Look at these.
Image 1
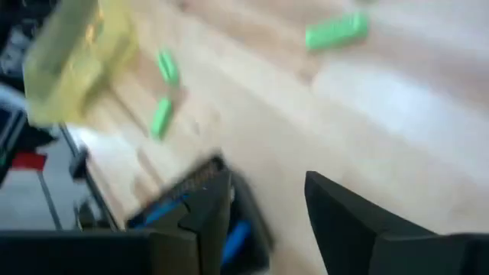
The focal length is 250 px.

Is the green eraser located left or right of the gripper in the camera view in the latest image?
right
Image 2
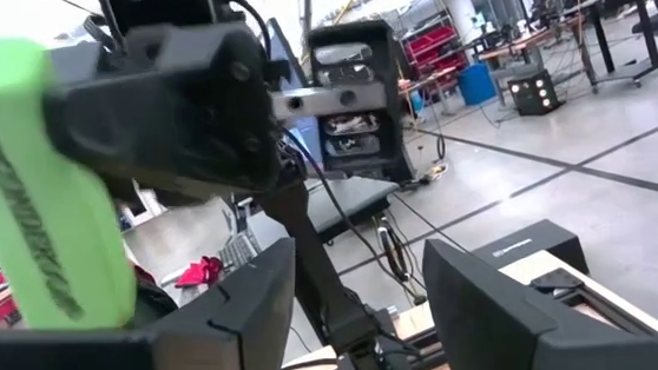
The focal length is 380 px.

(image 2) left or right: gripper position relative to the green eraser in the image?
right
